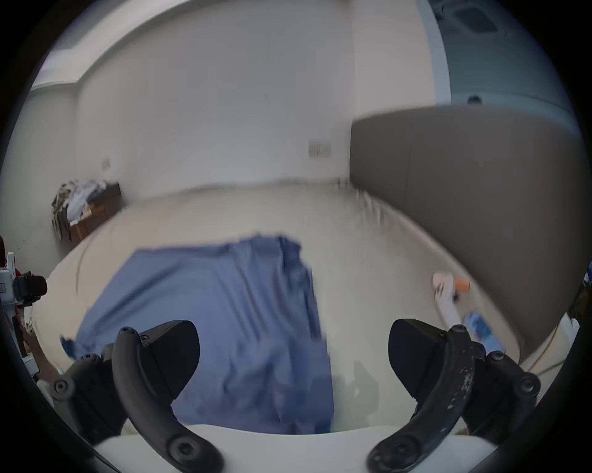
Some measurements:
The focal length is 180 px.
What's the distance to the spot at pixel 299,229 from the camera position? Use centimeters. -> Roughly 63.2 cm.
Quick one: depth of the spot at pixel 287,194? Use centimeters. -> Roughly 101.8 cm.
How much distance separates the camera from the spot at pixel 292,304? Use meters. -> Roughly 0.346 m.
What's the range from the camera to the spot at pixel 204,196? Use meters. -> Roughly 1.071 m.
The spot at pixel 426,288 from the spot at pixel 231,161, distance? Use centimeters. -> Roughly 139.0 cm.
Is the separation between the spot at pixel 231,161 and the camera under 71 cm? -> Nope.
